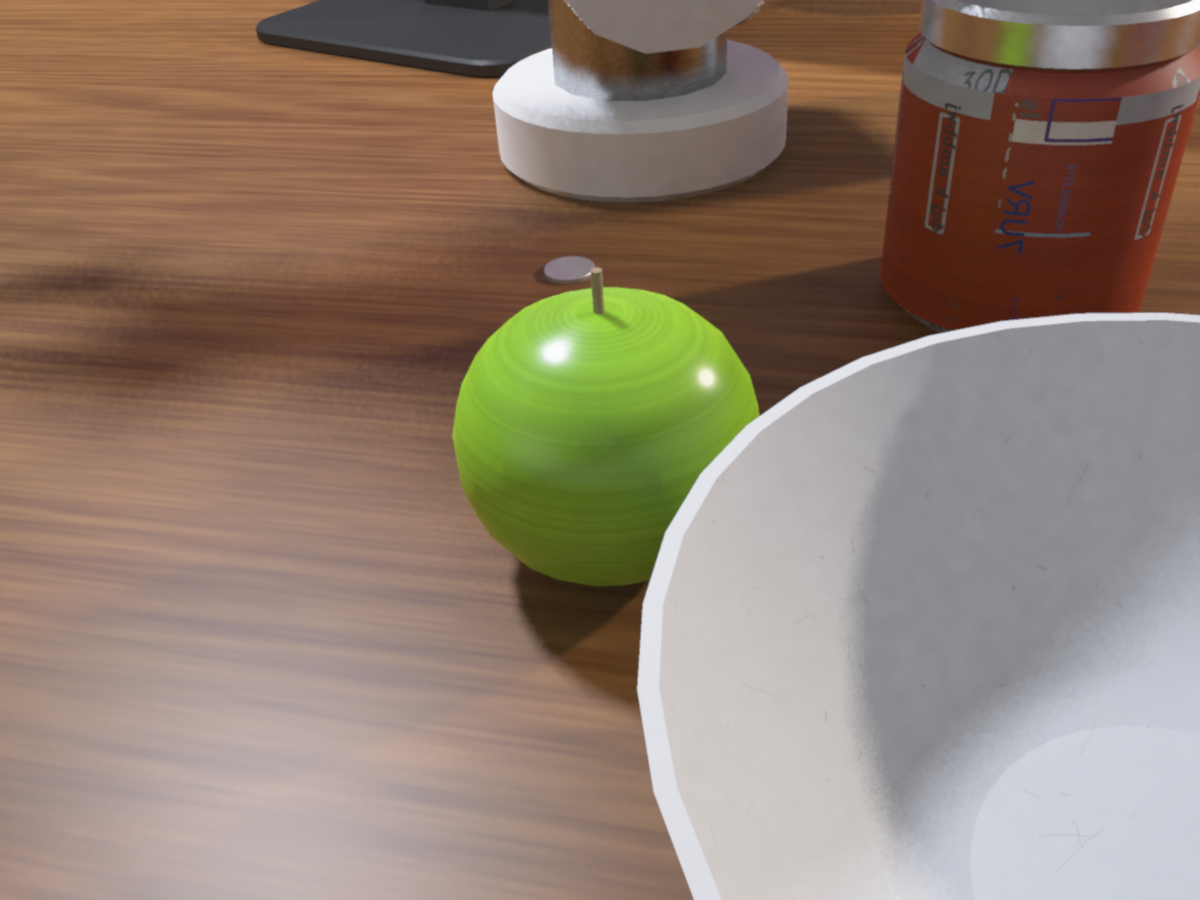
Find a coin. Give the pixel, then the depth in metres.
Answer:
(569, 270), 0.394 metres

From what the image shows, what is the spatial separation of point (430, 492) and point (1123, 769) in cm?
18.1

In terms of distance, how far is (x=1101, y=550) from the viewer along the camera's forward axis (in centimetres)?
22.7

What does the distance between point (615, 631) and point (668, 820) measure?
11.8 cm

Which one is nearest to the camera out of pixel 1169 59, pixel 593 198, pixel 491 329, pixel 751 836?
pixel 751 836

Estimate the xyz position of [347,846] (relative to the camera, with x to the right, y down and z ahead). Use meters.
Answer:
(-0.049, 0.077, 0.205)

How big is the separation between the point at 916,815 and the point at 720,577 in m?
0.061

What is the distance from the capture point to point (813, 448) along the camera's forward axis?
206mm

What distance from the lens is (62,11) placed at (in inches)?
31.19

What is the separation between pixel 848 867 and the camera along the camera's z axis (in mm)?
180

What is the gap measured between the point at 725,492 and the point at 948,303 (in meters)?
0.179

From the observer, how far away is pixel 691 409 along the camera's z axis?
222mm

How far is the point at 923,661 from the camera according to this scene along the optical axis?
21.6 cm

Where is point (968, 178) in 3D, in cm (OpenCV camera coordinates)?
(10.8, -7.9, 30.8)

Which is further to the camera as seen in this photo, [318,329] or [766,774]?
[318,329]

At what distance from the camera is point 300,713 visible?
0.764 feet

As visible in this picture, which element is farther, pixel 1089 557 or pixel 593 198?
pixel 593 198

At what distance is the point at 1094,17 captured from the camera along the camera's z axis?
27.5 centimetres
